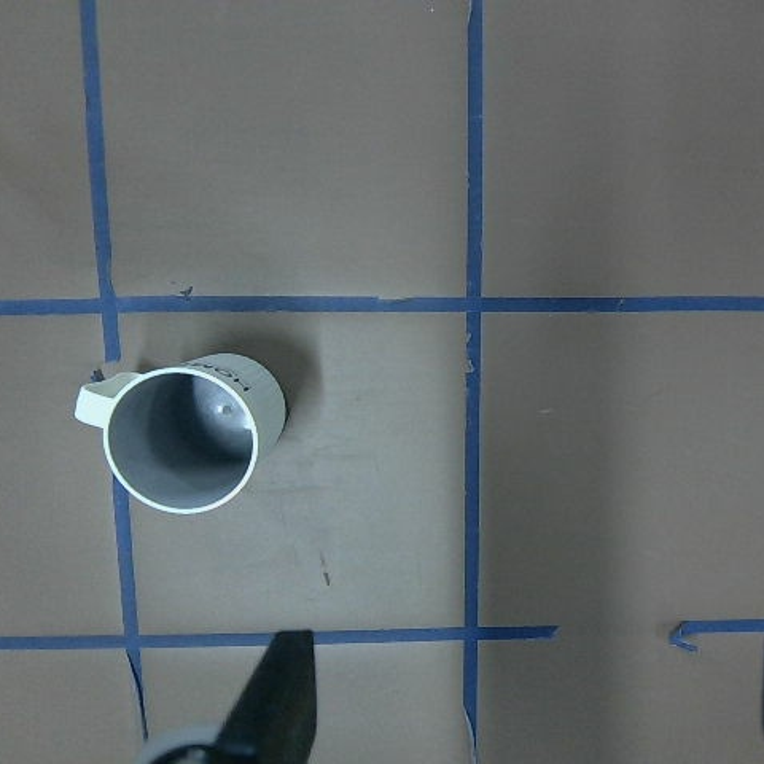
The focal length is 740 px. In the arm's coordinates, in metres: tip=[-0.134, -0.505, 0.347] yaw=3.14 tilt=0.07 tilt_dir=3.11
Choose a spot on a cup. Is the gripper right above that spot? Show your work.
Cup: pixel (188, 428)
Spot straight below the gripper: (465, 410)
Gap right in the picture: about -0.188 m
Gap up in the picture: about -0.005 m
Picture right, in the arm's axes = (cos(yaw), sin(yaw)) = (cos(3.14), sin(3.14)) = (-1.000, 0.002)
Picture up, in the arm's axes = (-sin(yaw), cos(yaw)) = (-0.002, -1.000)
Move = gap right * picture right + gap up * picture up = -0.188 * (-1.000, 0.002) + (-0.005) * (-0.002, -1.000) = (0.188, 0.005) m
Target = tip + move = (-0.134, -0.505) + (0.188, 0.005) = (0.054, -0.500) m
Length of the move = sqrt(0.188^2 + 0.005^2) = 0.188 m
Lined up (within 0.02 m)? 0.188 >= 0.02, so no
